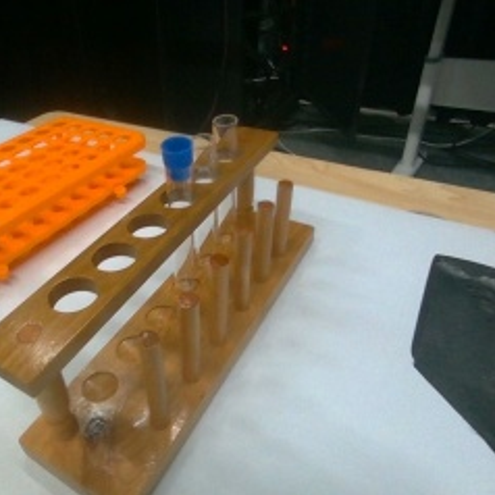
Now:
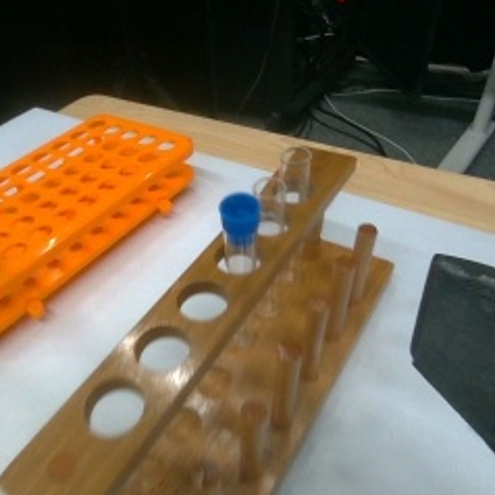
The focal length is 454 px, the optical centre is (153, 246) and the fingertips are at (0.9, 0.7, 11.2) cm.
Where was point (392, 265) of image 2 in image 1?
[312, 228]
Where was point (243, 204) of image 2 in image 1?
[180, 143]
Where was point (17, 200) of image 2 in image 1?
out of view
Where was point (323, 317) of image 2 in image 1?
[247, 242]
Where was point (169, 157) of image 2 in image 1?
[123, 148]
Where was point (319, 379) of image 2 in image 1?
[249, 310]
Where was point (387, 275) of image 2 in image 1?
[309, 236]
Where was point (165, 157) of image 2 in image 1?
[119, 148]
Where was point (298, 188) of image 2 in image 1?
[228, 155]
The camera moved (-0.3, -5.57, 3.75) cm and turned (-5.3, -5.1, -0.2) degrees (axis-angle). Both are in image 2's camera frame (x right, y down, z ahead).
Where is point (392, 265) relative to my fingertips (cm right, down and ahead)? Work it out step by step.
In image 1: (312, 228)
Lens distortion: small
With the camera's turn undone = (312, 228) rotated by (5.3, 5.1, 0.2) degrees = (361, 185)
Parallax in y = 185 - 265 = -80 px
Pixels from centre = 185 - 246 = -61 px
Depth = (focal length · move down - pixels from centre · move ahead) / parallax = (454 · (-5.57) - (-61) · 3.75) / (-80) = (-2528.78 - (-228.75)) / (-80) = -2300.03 / (-80) = 28.8 cm
Right of the camera = (x - centre x) · depth / focal length = (392 - 153) · 28.8 / 454 = 15.2 cm
Down from the camera = (y - centre y) · depth / focal length = (265 - 246) · 28.8 / 454 = 1.2 cm
Offset = (right, down, depth) - fingertips = (15.2, 1.2, 28.8) - (0.9, 0.7, 11.2) = (14.3, 0.5, 17.6) cm
Between the fingers? no
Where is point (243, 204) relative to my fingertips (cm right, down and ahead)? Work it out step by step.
In image 1: (180, 143)
Lens distortion: small
With the camera's turn undone = (180, 143) rotated by (5.3, 5.1, 0.2) degrees = (223, 97)
Parallax in y = 97 - 204 = -107 px
Pixels from centre = 97 - 246 = -149 px
Depth = (focal length · move down - pixels from centre · move ahead) / parallax = (454 · (-5.57) - (-149) · 3.75) / (-107) = (-2528.78 - (-558.75)) / (-107) = -1970.03 / (-107) = 18.4 cm
Right of the camera = (x - centre x) · depth / focal length = (243 - 153) · 18.4 / 454 = 3.6 cm
Down from the camera = (y - centre y) · depth / focal length = (204 - 246) · 18.4 / 454 = -1.7 cm
Offset = (right, down, depth) - fingertips = (3.6, -1.7, 18.4) - (0.9, 0.7, 11.2) = (2.7, -2.4, 7.2) cm
Between the fingers? no
